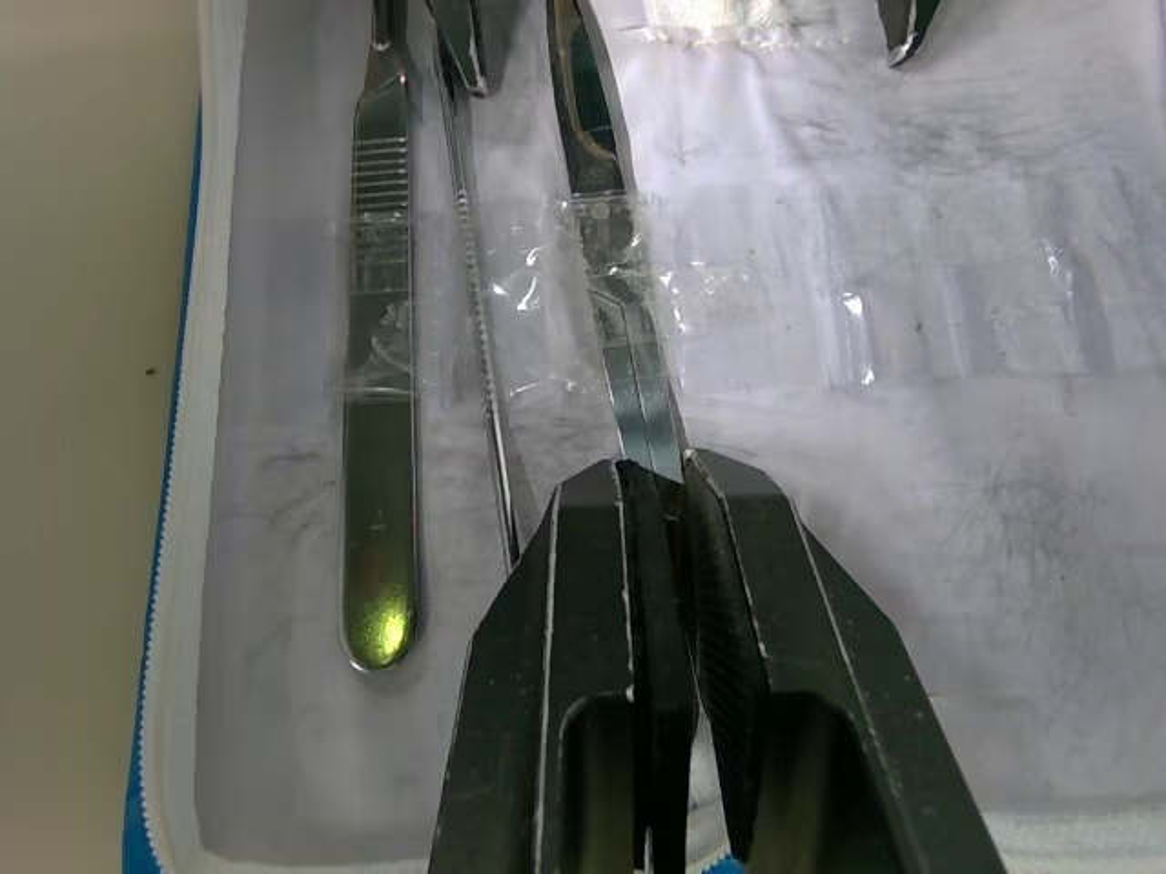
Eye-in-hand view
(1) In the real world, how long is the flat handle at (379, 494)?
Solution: Best guess, 9.7 cm.
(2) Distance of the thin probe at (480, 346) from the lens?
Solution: 10.6 cm or so.
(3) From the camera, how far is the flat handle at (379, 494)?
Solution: Depth: 10.1 cm.
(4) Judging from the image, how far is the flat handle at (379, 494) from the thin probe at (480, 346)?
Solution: About 2.6 cm.
